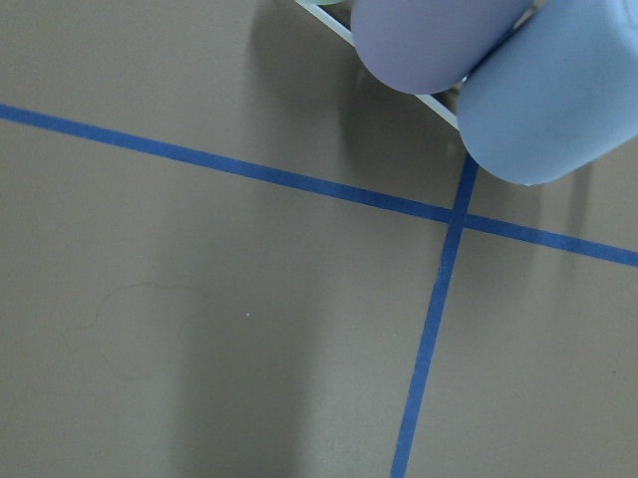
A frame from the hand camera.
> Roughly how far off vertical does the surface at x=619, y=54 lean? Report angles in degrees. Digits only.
37
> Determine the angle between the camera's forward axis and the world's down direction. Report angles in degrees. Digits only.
2
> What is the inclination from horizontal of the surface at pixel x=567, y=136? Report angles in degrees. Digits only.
68
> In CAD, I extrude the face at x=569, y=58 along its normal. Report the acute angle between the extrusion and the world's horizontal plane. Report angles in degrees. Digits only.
24
